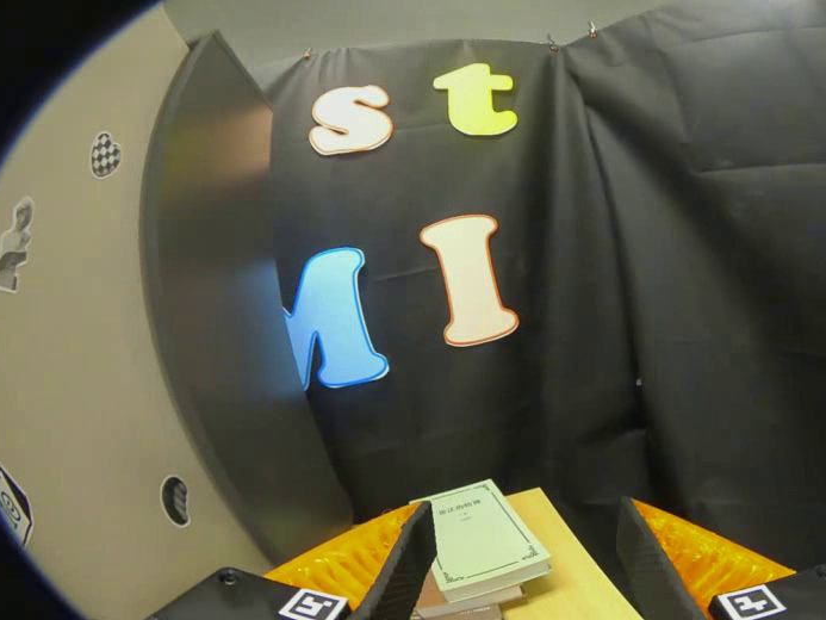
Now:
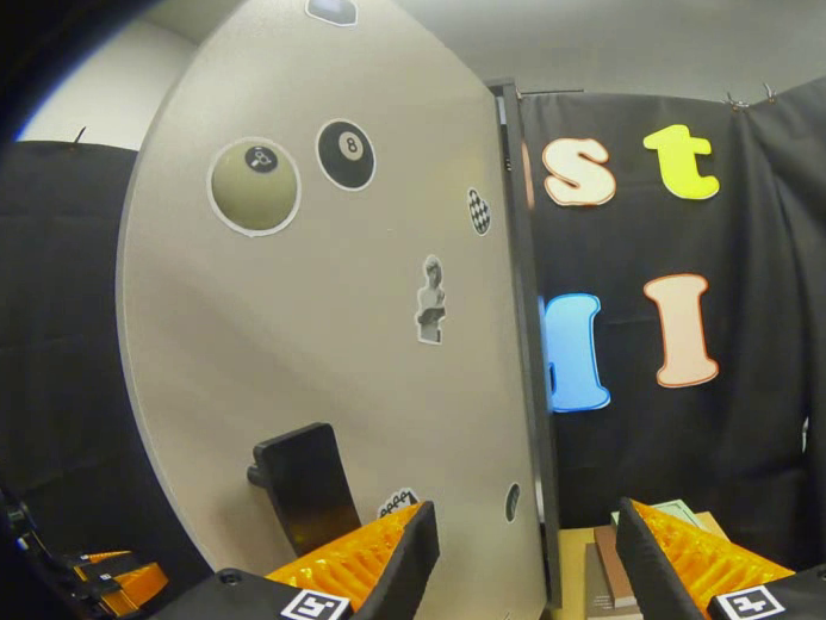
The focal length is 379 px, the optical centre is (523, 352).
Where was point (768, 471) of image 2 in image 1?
[603, 433]
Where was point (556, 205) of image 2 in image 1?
[318, 155]
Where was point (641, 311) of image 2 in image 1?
[419, 262]
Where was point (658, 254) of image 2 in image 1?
[439, 197]
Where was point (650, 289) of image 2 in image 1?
[427, 235]
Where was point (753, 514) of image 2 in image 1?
[596, 486]
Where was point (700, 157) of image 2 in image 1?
[498, 93]
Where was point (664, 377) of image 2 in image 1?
[452, 334]
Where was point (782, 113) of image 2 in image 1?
[602, 45]
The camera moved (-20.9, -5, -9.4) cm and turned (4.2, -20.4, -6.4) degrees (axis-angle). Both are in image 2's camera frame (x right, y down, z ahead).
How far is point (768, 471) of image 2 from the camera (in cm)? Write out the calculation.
In image 1: (603, 433)
Lens distortion: too large to triangulate
Depth ≈ 80.4 cm
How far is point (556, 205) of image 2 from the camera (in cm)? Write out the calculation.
In image 1: (318, 155)
Lens distortion: too large to triangulate
Depth ≈ 85.9 cm
